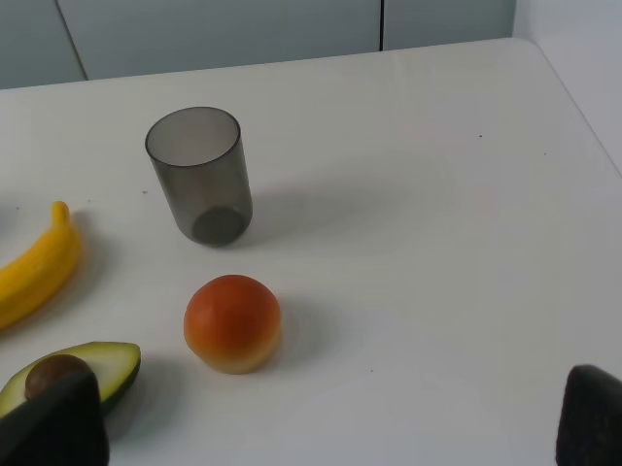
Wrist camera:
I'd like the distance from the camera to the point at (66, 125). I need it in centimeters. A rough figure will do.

60 centimeters.

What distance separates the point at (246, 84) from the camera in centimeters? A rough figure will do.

63 centimeters.

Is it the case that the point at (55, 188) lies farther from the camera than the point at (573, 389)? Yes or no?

Yes.

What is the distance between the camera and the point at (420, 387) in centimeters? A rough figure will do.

39 centimeters.

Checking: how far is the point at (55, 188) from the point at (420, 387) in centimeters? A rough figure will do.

37 centimeters.

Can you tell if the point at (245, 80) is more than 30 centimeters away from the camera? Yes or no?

Yes.

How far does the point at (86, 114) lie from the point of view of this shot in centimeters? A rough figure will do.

61 centimeters.

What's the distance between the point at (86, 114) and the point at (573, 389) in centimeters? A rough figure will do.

59 centimeters.

